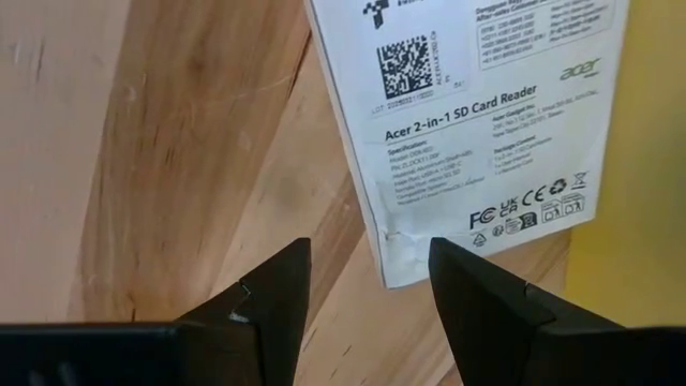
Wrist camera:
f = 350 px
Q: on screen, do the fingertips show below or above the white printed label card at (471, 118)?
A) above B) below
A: B) below
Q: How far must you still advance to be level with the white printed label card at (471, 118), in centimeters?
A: 0.7 centimeters
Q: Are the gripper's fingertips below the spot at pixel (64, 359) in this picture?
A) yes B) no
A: B) no
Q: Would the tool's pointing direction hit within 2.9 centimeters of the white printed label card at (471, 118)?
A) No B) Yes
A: A) No
